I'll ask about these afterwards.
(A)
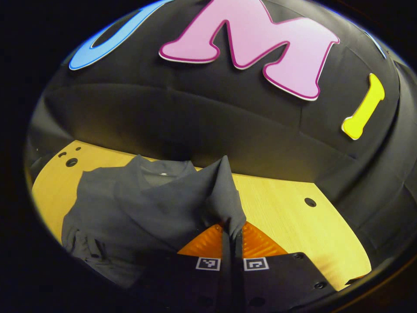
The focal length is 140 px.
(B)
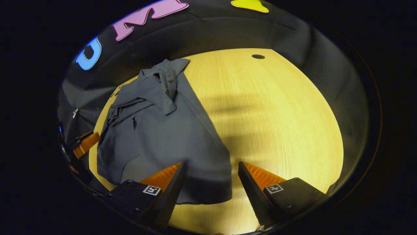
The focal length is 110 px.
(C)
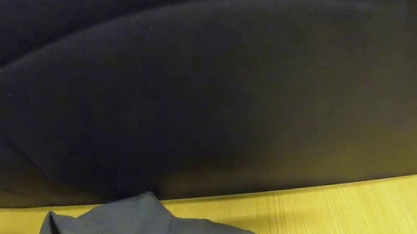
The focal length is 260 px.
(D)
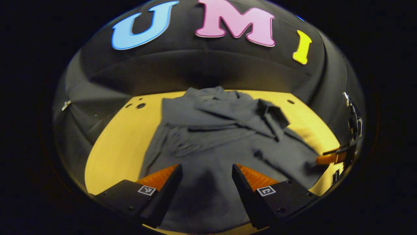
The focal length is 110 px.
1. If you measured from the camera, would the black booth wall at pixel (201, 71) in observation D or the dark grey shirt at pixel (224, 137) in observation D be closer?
The dark grey shirt.
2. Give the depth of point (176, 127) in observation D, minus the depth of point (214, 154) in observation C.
73 millimetres.
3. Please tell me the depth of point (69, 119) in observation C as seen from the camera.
179 millimetres.
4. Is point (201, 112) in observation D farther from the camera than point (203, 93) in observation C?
Yes.
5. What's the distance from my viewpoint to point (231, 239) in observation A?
99 millimetres.
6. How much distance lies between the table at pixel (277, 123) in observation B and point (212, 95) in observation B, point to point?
166 millimetres.
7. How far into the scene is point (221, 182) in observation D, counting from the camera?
173 millimetres.
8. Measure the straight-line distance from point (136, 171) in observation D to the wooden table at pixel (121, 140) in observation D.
156 millimetres.
